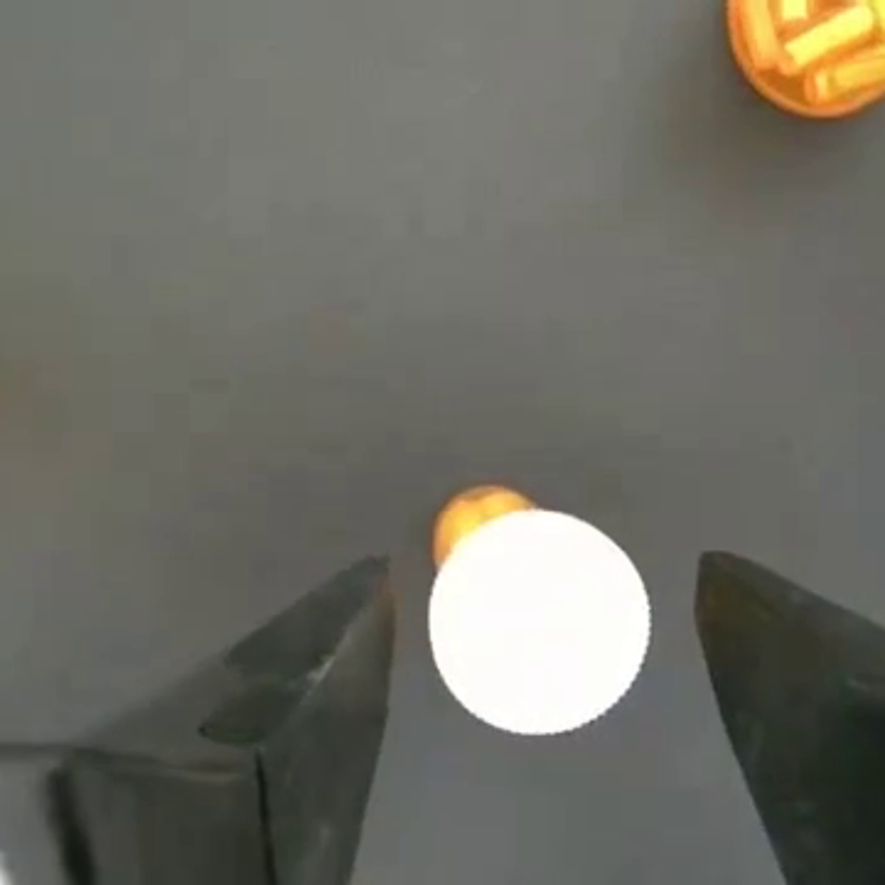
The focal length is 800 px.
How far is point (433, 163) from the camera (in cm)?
15.1
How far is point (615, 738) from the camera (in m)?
0.158
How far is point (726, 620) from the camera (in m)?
0.095
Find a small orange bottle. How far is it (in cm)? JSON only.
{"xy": [539, 647], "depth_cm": 9.2}
